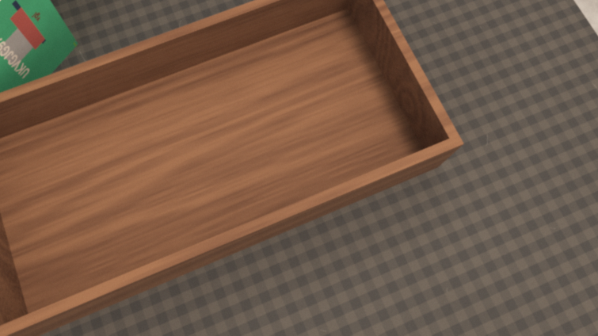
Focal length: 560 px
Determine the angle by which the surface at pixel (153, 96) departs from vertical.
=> ~90°
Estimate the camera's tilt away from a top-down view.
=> ~16°
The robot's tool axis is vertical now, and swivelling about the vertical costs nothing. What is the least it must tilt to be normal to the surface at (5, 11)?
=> ~90°
